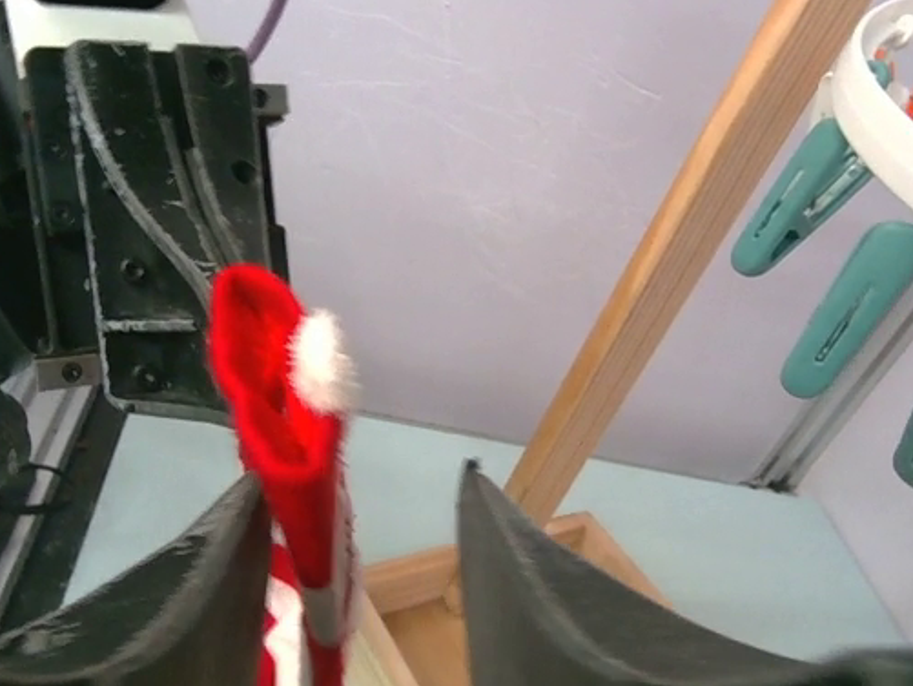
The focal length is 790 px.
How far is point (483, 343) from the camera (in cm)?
78.5
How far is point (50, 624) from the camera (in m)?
0.079
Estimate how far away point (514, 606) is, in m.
0.088
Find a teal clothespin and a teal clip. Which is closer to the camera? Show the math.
Teal clothespin: pixel (890, 256), depth ≈ 22.0 cm
Teal clip: pixel (824, 174), depth ≈ 26.7 cm
Compare the depths: 22.0 < 26.7
Closer: teal clothespin
